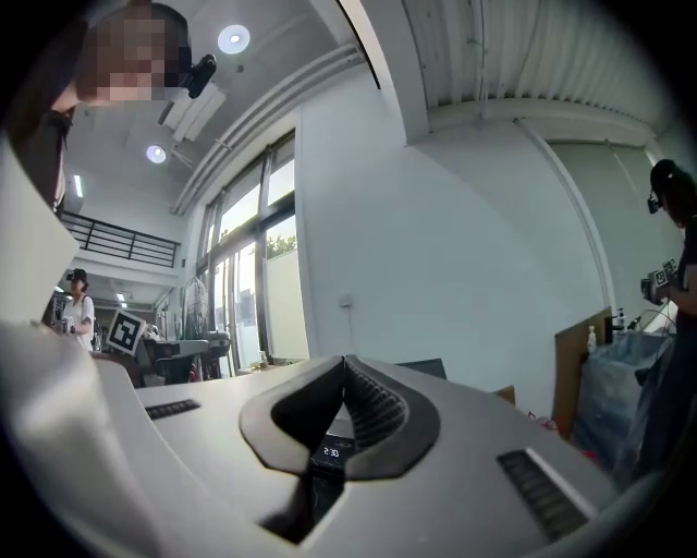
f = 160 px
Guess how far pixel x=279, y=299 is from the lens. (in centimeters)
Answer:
Approximately 195.6cm
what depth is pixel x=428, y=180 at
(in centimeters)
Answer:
Approximately 106.0cm
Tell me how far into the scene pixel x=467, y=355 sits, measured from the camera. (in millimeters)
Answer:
Approximately 821mm
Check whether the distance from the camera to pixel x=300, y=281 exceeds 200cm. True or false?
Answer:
False
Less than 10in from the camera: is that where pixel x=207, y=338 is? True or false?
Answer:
False
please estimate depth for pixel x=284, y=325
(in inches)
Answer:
Approximately 73.2in
